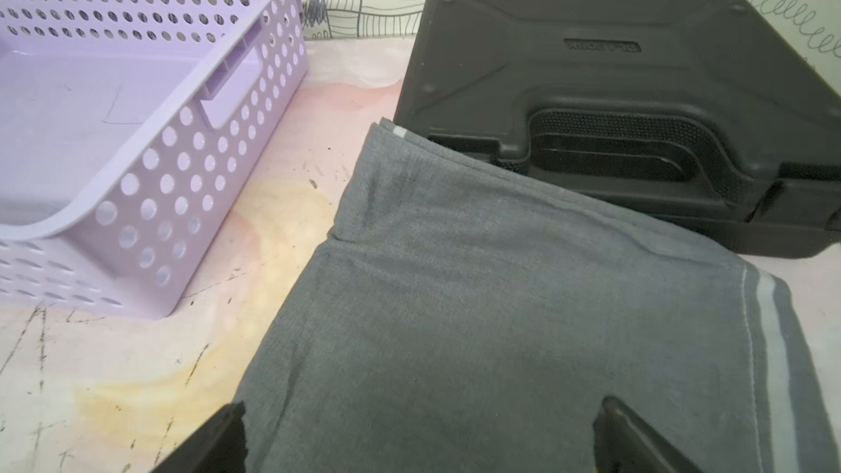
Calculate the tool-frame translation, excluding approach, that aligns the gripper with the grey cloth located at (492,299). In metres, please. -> 0.038 right / 0.036 down
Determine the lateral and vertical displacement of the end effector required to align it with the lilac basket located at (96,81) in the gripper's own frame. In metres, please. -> 0.291 left / 0.036 up
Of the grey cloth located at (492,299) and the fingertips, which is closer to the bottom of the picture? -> the fingertips
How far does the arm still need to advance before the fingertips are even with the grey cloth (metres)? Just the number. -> 0.090
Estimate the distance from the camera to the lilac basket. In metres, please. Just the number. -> 0.333
